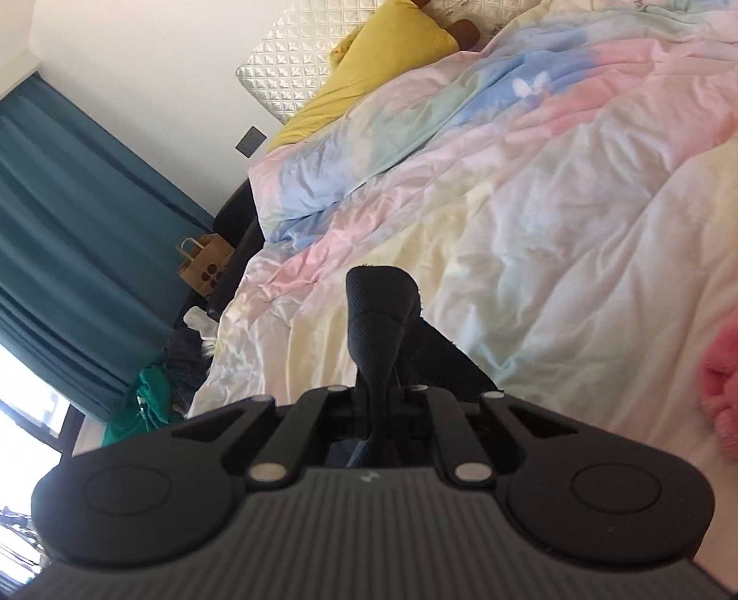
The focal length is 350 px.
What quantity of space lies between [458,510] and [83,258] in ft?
6.266

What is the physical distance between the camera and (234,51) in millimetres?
1016

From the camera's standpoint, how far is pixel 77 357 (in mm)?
1200

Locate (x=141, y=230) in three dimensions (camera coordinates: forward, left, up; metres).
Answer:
(1.590, 1.233, 0.366)

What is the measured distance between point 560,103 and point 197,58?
139.0 centimetres

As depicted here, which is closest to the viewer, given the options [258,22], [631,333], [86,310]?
[631,333]

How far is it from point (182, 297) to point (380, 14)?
159.5 centimetres

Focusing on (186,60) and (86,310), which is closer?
(186,60)

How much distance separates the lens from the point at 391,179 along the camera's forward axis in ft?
1.946

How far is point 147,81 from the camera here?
1.163 m

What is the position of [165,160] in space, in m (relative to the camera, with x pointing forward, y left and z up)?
(1.601, 1.131, 0.762)

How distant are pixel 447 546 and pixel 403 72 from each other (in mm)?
869

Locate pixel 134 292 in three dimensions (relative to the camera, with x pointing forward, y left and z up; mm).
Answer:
(1501, 1188, 30)

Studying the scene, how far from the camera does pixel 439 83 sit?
1.917 ft

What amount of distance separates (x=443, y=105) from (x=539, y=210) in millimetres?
376

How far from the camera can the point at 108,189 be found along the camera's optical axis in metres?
1.465

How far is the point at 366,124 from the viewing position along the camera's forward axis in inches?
26.13

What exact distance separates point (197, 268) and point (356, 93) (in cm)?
115.4

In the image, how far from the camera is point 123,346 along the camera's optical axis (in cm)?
138.8

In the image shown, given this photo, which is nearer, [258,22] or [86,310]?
[258,22]

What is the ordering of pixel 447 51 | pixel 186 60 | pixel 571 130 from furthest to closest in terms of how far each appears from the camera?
pixel 186 60
pixel 447 51
pixel 571 130

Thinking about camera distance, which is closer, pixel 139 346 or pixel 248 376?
pixel 248 376

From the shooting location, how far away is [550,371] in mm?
231
